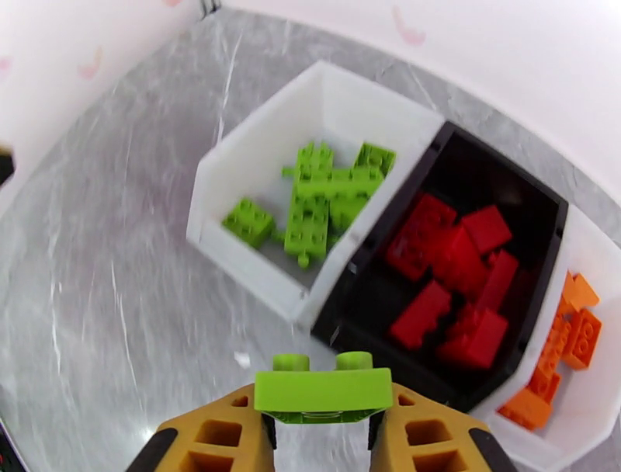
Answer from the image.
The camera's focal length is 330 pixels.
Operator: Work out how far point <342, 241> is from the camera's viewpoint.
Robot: 18.5 centimetres
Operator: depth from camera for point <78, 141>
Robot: 34.2 centimetres
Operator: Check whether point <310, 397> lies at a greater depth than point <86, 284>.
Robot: no
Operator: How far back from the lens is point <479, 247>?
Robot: 22.8 centimetres
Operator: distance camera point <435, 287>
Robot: 21.5 centimetres
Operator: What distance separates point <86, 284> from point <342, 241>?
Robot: 26.0 centimetres
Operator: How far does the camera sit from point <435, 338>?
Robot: 22.8 centimetres
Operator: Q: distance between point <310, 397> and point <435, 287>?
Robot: 17.0 centimetres
